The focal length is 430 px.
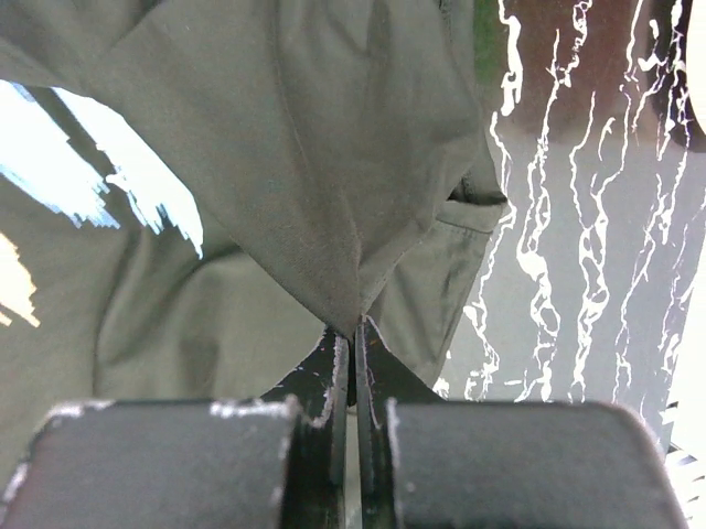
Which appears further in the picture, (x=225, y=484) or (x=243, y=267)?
(x=243, y=267)

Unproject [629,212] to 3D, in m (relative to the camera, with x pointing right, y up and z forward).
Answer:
(0.202, 0.043, 0.318)

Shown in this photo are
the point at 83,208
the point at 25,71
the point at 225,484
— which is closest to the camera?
the point at 225,484

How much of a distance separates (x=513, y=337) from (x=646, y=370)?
0.17 metres

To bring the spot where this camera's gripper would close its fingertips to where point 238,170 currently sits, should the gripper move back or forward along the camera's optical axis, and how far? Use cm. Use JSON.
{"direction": "forward", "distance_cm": 4.6}

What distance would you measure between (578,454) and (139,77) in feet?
0.68

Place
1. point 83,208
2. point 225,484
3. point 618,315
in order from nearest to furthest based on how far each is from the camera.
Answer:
point 225,484
point 83,208
point 618,315

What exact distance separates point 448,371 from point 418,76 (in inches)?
7.61

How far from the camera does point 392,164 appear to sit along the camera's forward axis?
23.5 cm

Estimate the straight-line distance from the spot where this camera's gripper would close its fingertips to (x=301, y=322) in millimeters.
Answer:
109

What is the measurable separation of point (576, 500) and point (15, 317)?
24.7 cm

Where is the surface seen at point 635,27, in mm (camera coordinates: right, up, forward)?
(178, 155, 272)

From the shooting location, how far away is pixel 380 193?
0.23 metres

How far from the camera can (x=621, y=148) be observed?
29.8cm

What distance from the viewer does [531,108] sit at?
10.40 inches

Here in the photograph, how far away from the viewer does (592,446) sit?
0.03 meters

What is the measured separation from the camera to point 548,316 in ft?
1.05

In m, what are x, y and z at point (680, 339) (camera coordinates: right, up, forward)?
(0.292, -0.064, 0.387)

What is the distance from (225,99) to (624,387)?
15.54 inches

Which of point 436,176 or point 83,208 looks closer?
point 83,208

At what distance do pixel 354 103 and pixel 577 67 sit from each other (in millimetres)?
150

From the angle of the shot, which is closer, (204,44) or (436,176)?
(204,44)

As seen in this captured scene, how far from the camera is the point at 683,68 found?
29.6cm

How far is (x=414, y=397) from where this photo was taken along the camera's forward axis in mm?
79

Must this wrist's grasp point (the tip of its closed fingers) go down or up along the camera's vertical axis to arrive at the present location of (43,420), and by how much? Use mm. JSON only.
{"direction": "down", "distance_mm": 57}

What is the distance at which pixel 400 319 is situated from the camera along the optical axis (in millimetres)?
267

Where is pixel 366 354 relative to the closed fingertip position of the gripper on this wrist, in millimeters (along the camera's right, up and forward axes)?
(4, -1, -44)
